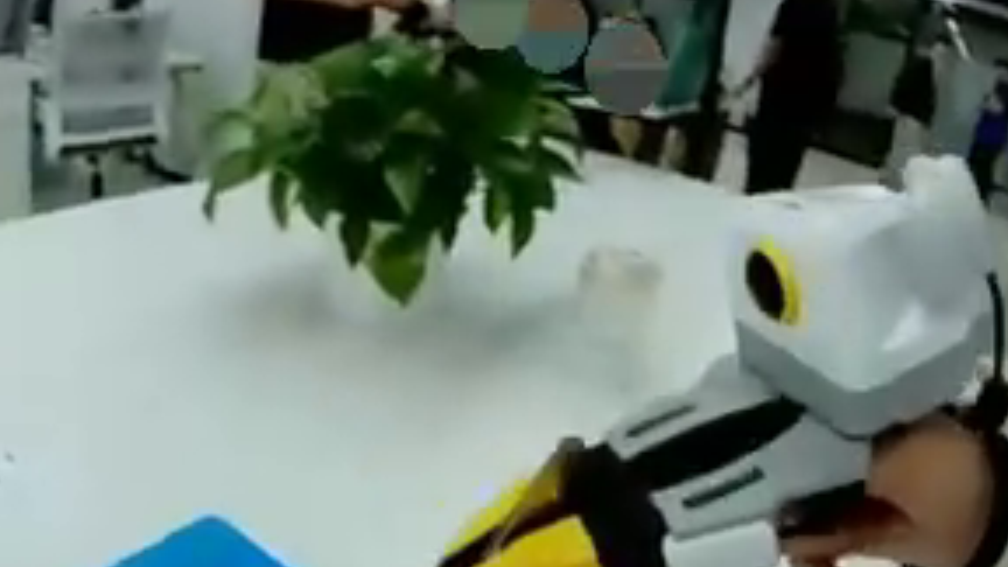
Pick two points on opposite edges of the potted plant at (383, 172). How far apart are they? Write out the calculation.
Actual size ≈ 22.9 cm
Endpoints: (347, 252), (444, 43)
Size in pixels = sqrt((444 - 347)^2 + (252 - 43)^2) = 230 px
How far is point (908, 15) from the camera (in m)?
4.742
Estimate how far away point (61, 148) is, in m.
2.336
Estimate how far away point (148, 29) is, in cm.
248.4
